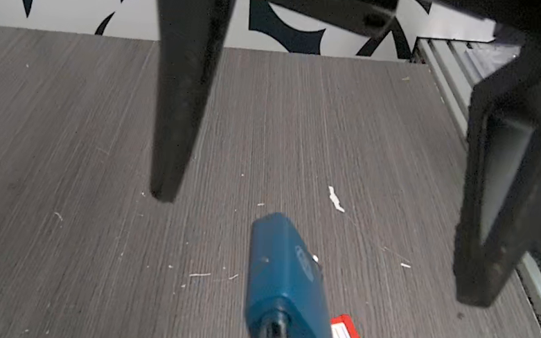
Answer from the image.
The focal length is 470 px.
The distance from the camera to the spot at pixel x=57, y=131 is 48.9 centimetres.
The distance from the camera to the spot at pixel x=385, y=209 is 43.7 centimetres.
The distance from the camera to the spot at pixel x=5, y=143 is 46.7 centimetres.
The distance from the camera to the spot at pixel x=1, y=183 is 42.3 centimetres.
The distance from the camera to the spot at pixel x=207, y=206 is 42.3 centimetres.
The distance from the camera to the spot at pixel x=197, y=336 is 32.1 centimetres.
